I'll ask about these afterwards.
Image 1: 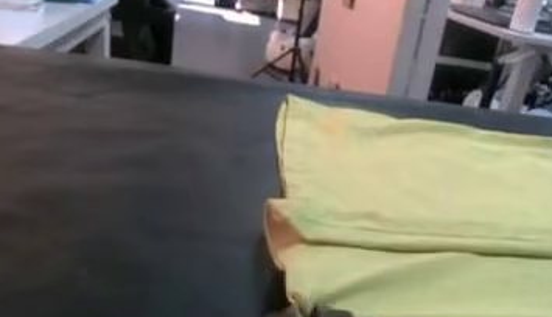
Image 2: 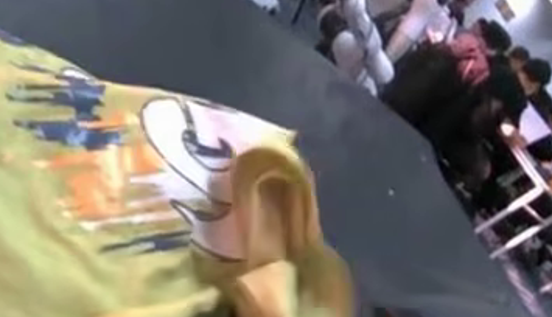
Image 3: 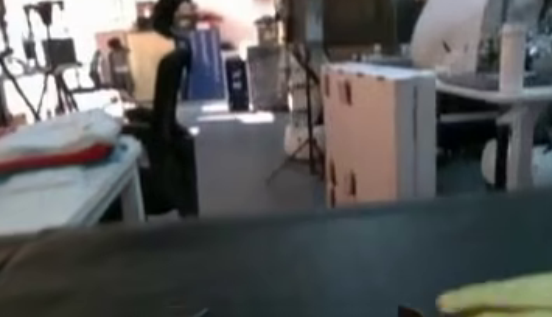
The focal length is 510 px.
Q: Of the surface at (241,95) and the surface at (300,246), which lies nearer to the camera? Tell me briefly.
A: The surface at (300,246), by the look of it.
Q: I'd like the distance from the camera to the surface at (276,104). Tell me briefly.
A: Around 654.6 cm.
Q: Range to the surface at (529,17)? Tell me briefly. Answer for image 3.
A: Maybe 282.9 cm.
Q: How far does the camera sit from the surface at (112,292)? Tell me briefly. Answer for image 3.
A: Roughly 48.8 cm.
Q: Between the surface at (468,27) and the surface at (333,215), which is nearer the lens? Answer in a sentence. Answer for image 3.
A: The closer one is the surface at (333,215).
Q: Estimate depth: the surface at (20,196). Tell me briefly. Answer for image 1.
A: 29.7 cm, roughly.
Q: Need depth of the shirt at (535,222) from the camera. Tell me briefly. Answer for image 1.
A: Around 35.2 cm.
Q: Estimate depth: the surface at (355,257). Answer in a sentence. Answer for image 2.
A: I'd estimate 40.3 cm.
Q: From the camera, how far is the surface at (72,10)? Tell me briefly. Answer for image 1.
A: Estimated at 83.7 cm.
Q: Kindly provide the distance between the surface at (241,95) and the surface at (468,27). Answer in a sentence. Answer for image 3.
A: The distance is about 462.1 cm.
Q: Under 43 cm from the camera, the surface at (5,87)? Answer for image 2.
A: yes
